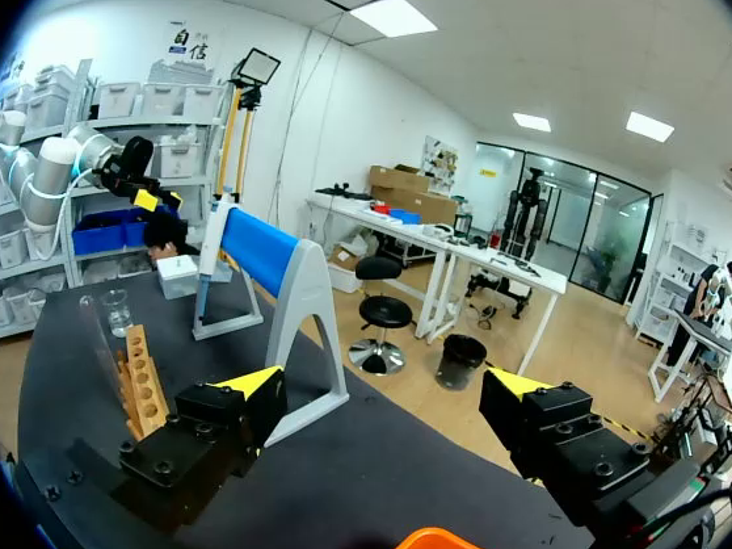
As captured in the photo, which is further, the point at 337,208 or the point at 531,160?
the point at 531,160

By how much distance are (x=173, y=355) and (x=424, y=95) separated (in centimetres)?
446.9

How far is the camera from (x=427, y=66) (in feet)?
8.819

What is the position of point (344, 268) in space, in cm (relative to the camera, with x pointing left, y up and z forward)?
(19.6, 5.4, 249.5)

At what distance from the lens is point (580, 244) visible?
4099 mm

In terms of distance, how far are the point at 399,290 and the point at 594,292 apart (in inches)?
165.59

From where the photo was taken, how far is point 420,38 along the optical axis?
2.024m

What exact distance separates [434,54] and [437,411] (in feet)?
11.133

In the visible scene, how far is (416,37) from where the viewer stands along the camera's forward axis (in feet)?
6.585

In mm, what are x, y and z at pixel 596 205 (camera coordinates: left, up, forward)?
(-4302, 1316, 3752)

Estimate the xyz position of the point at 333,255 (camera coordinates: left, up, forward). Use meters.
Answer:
(0.298, 0.176, 2.552)

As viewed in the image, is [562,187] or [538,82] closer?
[538,82]

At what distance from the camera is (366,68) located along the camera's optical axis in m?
2.708

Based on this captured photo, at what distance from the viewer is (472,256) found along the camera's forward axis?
62.89 inches

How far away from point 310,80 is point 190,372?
293.5 cm

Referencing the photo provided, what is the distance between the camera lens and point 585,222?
3951 millimetres

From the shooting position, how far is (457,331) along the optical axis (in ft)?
7.285

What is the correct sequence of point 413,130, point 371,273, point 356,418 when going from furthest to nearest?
point 413,130, point 371,273, point 356,418

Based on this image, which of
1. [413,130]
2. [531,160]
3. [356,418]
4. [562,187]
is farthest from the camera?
[531,160]

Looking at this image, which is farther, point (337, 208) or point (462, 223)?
point (462, 223)

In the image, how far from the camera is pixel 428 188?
4430 millimetres

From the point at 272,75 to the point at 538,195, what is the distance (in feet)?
8.924

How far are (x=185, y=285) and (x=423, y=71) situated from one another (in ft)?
12.201
